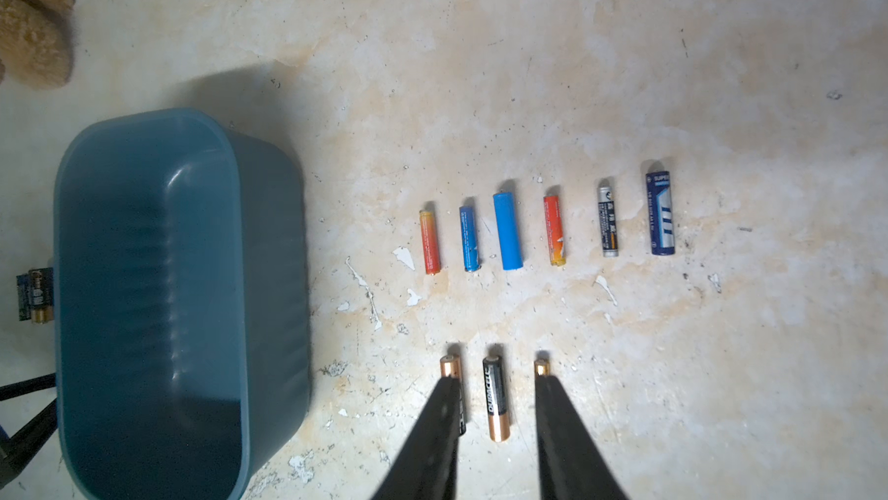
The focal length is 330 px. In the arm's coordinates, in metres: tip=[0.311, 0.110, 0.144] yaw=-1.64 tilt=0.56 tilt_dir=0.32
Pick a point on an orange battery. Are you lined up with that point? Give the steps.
Orange battery: pixel (553, 214)
Where the gripper would land: (530, 297)
Error right in the image ≈ 0.016 m
Error up in the image ≈ 0.053 m
Image right, in the arm's axes = (cos(yaw), sin(yaw)) = (cos(-1.64), sin(-1.64)) = (-0.069, -0.998)
Image up, in the arm's axes = (-sin(yaw), cos(yaw)) = (0.998, -0.069)
Move = error right × image right + error up × image up = 0.016 × (-0.069, -0.998) + 0.053 × (0.998, -0.069) = (0.052, -0.020) m
Goal = tip + move = (0.311, 0.110) + (0.052, -0.020) = (0.363, 0.090) m
Distance to move = √(0.052² + (-0.020)²) = 0.056 m
Lined up (within 0.02 m)? 0.056 ≥ 0.02, so no
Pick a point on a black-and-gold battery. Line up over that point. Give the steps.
Black-and-gold battery: pixel (497, 407)
Where the gripper would land: (530, 297)
Error right in the image ≈ -0.021 m
Error up in the image ≈ -0.067 m
Image right, in the arm's axes = (cos(yaw), sin(yaw)) = (cos(-1.64), sin(-1.64)) = (-0.069, -0.998)
Image up, in the arm's axes = (-sin(yaw), cos(yaw)) = (0.998, -0.069)
Move = error right × image right + error up × image up = -0.021 × (-0.069, -0.998) + (-0.067) × (0.998, -0.069) = (-0.065, 0.026) m
Goal = tip + move = (0.311, 0.110) + (-0.065, 0.026) = (0.246, 0.136) m
Distance to move = √((-0.065)² + 0.026²) = 0.070 m
Lined up to begin with (within 0.02 m)? 0.070 ≥ 0.02, so no
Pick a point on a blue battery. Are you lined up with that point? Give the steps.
Blue battery: pixel (504, 201)
Where the gripper would land: (530, 297)
Error right in the image ≈ -0.015 m
Error up in the image ≈ 0.060 m
Image right, in the arm's axes = (cos(yaw), sin(yaw)) = (cos(-1.64), sin(-1.64)) = (-0.069, -0.998)
Image up, in the arm's axes = (-sin(yaw), cos(yaw)) = (0.998, -0.069)
Move = error right × image right + error up × image up = -0.015 × (-0.069, -0.998) + 0.060 × (0.998, -0.069) = (0.061, 0.011) m
Goal = tip + move = (0.311, 0.110) + (0.061, 0.011) = (0.372, 0.121) m
Distance to move = √(0.061² + 0.011²) = 0.062 m
Lined up (within 0.02 m)? 0.062 ≥ 0.02, so no
